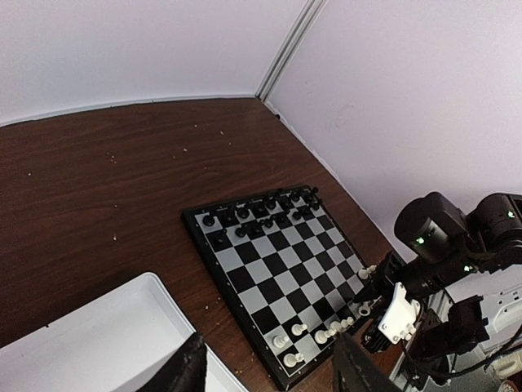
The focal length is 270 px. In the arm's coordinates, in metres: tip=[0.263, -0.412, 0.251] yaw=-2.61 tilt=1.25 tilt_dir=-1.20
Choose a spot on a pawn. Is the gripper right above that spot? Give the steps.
Pawn: at (280, 340)
Where the gripper would land: (175, 389)
Error right in the image ≈ 0.117 m
Error up in the image ≈ 0.075 m
Image right, in the arm's axes = (cos(yaw), sin(yaw)) = (cos(-2.61), sin(-2.61)) = (-0.862, -0.507)
Image up, in the arm's axes = (-sin(yaw), cos(yaw)) = (0.507, -0.862)
Move = error right · image right + error up · image up = 0.117 · (-0.862, -0.507) + 0.075 · (0.507, -0.862) = (-0.063, -0.124) m
Goal = tip + move = (0.263, -0.412) + (-0.063, -0.124) = (0.200, -0.536) m
Distance to move = √((-0.063)² + (-0.124)²) = 0.139 m
Lined up (within 0.02 m)? 0.139 ≥ 0.02, so no
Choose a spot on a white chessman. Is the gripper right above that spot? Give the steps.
White chessman: at (290, 359)
Where the gripper would land: (175, 389)
Error right in the image ≈ 0.134 m
Error up in the image ≈ 0.052 m
Image right, in the arm's axes = (cos(yaw), sin(yaw)) = (cos(-2.61), sin(-2.61)) = (-0.862, -0.507)
Image up, in the arm's axes = (-sin(yaw), cos(yaw)) = (0.507, -0.862)
Move = error right · image right + error up · image up = 0.134 · (-0.862, -0.507) + 0.052 · (0.507, -0.862) = (-0.089, -0.113) m
Goal = tip + move = (0.263, -0.412) + (-0.089, -0.113) = (0.174, -0.525) m
Distance to move = √((-0.089)² + (-0.113)²) = 0.144 m
Lined up (within 0.02 m)? 0.144 ≥ 0.02, so no
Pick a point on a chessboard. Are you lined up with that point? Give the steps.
Chessboard: at (283, 265)
Where the gripper would land: (175, 389)
Error right in the image ≈ 0.127 m
Error up in the image ≈ 0.194 m
Image right, in the arm's axes = (cos(yaw), sin(yaw)) = (cos(-2.61), sin(-2.61)) = (-0.862, -0.507)
Image up, in the arm's axes = (-sin(yaw), cos(yaw)) = (0.507, -0.862)
Move = error right · image right + error up · image up = 0.127 · (-0.862, -0.507) + 0.194 · (0.507, -0.862) = (-0.011, -0.232) m
Goal = tip + move = (0.263, -0.412) + (-0.011, -0.232) = (0.252, -0.644) m
Distance to move = √((-0.011)² + (-0.232)²) = 0.232 m
Lined up (within 0.02 m)? 0.232 ≥ 0.02, so no
